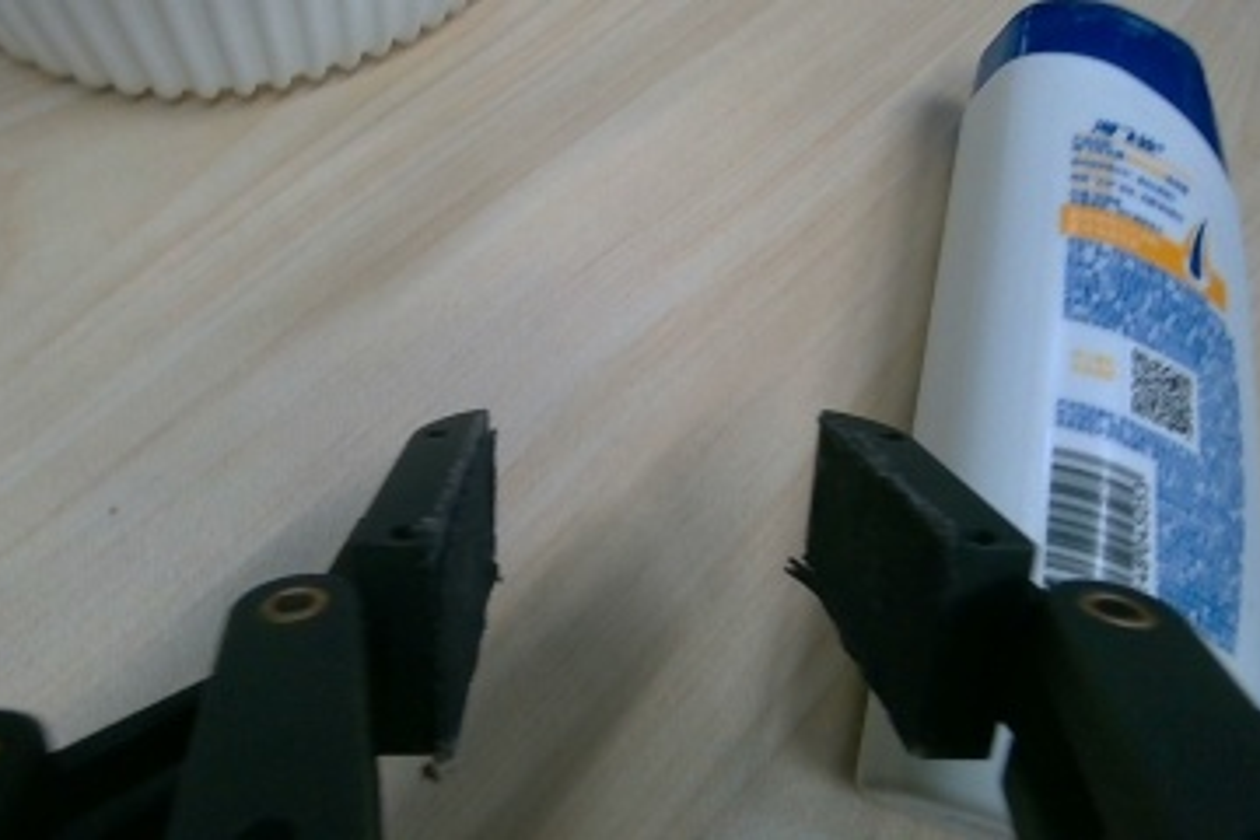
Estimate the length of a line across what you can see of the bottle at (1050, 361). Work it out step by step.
Actual size: about 6.0 cm
Edges: (924, 371), (1252, 347)
Apparent size = sqrt((1252 - 924)^2 + (371 - 347)^2) = 329 px
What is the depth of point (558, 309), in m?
0.152
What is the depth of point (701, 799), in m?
0.122
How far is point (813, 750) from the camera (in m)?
0.127
